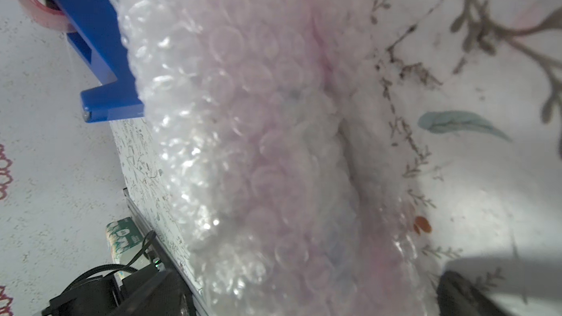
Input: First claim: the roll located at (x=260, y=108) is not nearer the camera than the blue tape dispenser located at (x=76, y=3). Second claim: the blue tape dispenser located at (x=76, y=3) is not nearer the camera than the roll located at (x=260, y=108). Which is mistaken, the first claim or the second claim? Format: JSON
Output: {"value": "the first claim"}
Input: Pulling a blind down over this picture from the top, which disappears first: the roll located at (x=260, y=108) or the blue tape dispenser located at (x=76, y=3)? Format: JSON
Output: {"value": "the blue tape dispenser"}
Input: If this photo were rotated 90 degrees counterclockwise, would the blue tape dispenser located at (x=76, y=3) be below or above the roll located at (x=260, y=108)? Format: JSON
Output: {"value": "below"}
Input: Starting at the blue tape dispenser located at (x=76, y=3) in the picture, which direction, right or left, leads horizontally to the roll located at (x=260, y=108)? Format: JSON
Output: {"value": "right"}
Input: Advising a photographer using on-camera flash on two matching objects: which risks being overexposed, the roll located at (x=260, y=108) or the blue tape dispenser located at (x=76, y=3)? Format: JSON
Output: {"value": "the roll"}
